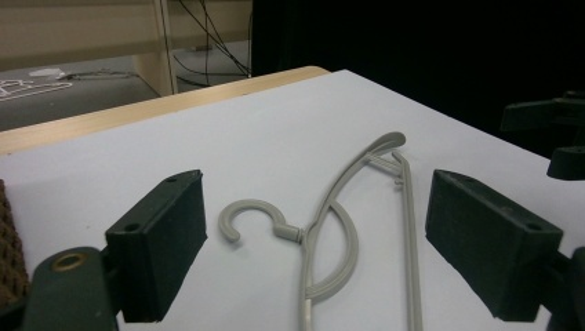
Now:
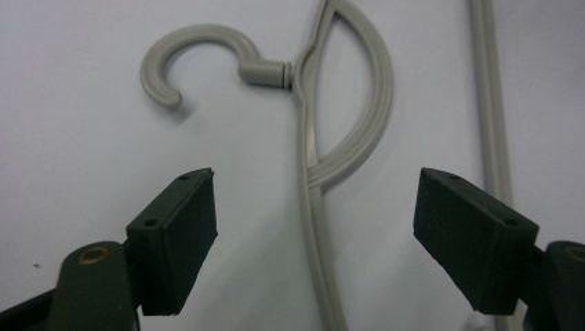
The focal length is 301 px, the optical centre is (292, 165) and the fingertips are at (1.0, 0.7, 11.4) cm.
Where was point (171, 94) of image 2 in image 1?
[234, 232]
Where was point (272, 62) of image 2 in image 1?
[293, 227]
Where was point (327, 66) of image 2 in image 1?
[322, 234]
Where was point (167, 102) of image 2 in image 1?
[231, 237]
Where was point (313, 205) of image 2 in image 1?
[305, 308]
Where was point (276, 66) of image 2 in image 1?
[295, 229]
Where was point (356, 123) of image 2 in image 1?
[336, 268]
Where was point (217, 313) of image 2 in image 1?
out of view
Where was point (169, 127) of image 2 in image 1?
[227, 251]
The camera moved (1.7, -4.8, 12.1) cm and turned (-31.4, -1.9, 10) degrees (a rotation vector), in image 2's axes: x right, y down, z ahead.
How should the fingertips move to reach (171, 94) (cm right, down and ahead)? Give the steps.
Match in image 1: (234, 232)
Lens distortion: small
Corrected for the turn = (234, 232) rotated by (31.4, 1.9, -10) degrees = (241, 72)
Shift in x = 241 - 171 = 70 px
Pixels from centre = 241 - 292 = -51 px
Depth = (focal length * move right - pixels from centre * move ahead) / shift = (301 * 1.7 - (-51) * 12.1) / 70 = (511.7 - (-617.1)) / 70 = 1128.8 / 70 = 16.1 cm
Right of the camera = (x - centre x) * depth / focal length = (171 - 292) * 16.1 / 301 = -6.5 cm
Down from the camera = (y - centre y) * depth / focal length = (94 - 165) * 16.1 / 301 = -3.8 cm
Offset = (right, down, depth) - fingertips = (-6.5, -3.8, 16.1) - (1.0, 0.7, 11.4) = (-7.5, -4.5, 4.7) cm
Between the fingers? no
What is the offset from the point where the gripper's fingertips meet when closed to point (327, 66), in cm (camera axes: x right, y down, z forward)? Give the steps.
Match in image 1: (322, 234)
Lens distortion: small
Corrected for the turn = (322, 234) rotated by (31.4, 1.9, -10) degrees = (330, 57)
Shift in y = 57 - 66 = -9 px, too small to triangulate
Depth by eye ≈ 17.4 cm
Right of the camera = (x - centre x) * depth / focal length = (327 - 292) * 17.4 / 301 = 2.0 cm
Down from the camera = (y - centre y) * depth / focal length = (66 - 165) * 17.4 / 301 = -5.7 cm
Offset = (right, down, depth) - fingertips = (2.0, -5.7, 17.4) - (1.0, 0.7, 11.4) = (1.0, -6.4, 6.0) cm
Between the fingers? no
